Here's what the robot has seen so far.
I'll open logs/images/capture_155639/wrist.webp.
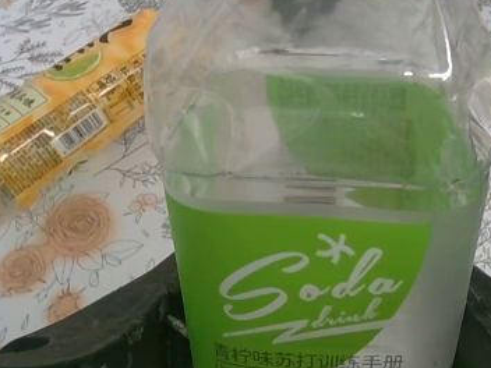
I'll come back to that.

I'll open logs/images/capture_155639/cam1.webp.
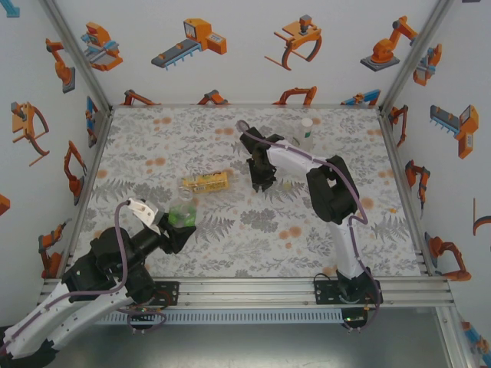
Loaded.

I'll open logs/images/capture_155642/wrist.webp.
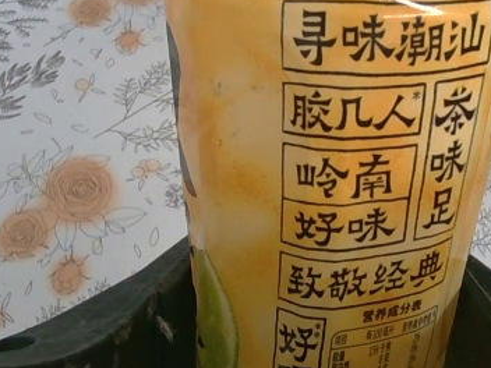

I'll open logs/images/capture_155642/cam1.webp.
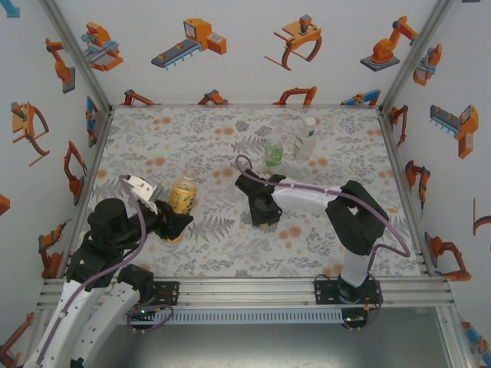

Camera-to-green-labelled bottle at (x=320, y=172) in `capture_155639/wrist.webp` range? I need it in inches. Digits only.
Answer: 3.1
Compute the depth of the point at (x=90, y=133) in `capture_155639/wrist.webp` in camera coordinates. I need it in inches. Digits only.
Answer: 14.2
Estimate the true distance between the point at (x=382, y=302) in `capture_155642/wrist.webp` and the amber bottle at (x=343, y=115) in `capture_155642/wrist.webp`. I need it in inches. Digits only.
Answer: 1.3
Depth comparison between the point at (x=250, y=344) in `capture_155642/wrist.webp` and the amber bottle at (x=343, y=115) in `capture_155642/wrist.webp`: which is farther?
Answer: point at (x=250, y=344) in `capture_155642/wrist.webp`
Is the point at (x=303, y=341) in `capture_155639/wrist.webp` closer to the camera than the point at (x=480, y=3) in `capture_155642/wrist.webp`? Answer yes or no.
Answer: No.
